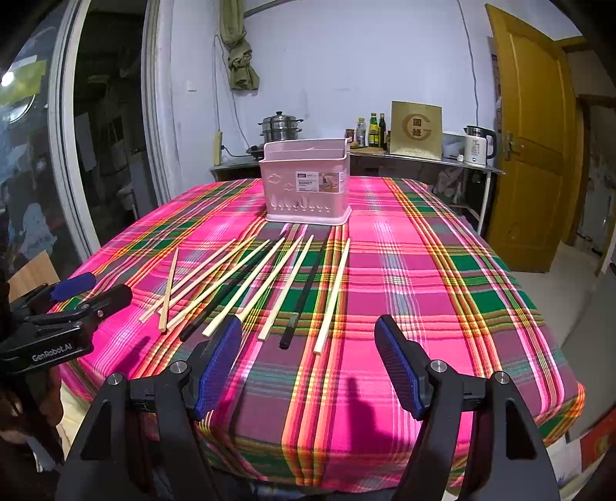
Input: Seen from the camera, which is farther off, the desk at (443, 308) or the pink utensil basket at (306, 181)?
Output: pink utensil basket
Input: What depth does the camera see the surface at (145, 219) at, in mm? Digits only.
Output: 529
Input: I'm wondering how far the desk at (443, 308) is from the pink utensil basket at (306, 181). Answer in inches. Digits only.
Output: 10.8
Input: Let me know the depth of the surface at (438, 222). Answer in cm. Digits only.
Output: 37.5
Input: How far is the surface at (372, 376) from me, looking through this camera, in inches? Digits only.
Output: 6.1
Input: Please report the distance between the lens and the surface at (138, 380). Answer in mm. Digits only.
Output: 63
